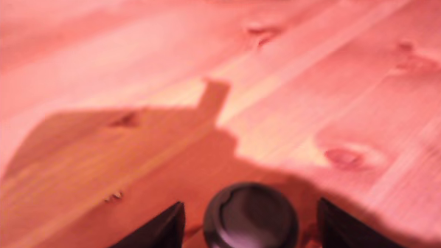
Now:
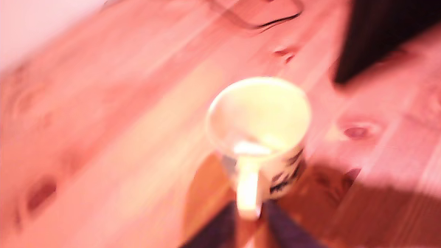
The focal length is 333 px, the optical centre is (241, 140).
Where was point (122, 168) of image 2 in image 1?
out of view
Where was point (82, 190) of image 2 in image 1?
out of view
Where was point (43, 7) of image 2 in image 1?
out of view
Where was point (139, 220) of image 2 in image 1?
out of view
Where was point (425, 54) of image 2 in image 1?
out of view
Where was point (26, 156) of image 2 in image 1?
out of view
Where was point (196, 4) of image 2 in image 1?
out of view
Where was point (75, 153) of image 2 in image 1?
out of view
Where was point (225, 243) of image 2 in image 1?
on the gripper
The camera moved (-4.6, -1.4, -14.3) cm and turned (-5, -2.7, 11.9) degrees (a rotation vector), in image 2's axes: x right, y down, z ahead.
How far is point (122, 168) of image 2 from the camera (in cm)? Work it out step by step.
In image 1: out of view, so can't triangulate
Depth: about 35.3 cm
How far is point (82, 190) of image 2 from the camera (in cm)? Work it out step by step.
In image 1: out of view, so can't triangulate
Depth: about 34.2 cm
